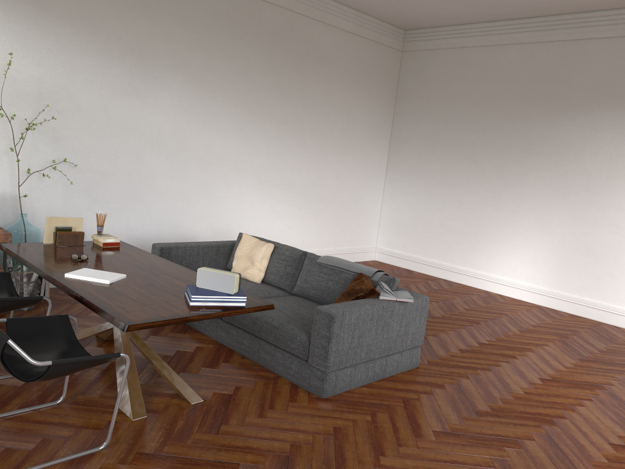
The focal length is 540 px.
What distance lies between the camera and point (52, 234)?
451 centimetres

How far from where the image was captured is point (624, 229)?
6.94m

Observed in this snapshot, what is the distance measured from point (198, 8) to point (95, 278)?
4240 mm

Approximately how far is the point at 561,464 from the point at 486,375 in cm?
139

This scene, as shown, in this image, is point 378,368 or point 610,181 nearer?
point 378,368

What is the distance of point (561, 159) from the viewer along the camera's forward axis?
7464mm

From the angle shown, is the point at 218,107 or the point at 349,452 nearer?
the point at 349,452

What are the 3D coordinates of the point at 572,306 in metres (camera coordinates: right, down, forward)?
(3.56, 0.83, 7.41)

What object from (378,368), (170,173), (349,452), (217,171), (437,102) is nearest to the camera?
(349,452)

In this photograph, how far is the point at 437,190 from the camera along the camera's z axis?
887 cm

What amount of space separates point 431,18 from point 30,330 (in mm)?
7359

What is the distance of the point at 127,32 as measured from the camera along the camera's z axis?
595cm

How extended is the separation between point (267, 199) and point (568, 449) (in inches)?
206

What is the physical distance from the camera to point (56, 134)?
564 centimetres

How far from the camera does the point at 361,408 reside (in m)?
3.85

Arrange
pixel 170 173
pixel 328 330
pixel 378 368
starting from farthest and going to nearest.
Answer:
pixel 170 173
pixel 378 368
pixel 328 330

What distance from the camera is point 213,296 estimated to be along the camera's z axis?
3326 mm

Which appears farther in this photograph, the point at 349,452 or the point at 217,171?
the point at 217,171

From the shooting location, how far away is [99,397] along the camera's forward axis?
11.7ft

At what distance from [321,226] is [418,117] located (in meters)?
2.49

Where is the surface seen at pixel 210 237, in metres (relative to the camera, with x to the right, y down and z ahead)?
(-1.37, -0.11, 7.25)

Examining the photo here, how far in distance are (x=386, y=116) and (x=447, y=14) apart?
74.8 inches

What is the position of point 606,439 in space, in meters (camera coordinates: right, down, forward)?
(2.07, 1.36, 3.80)
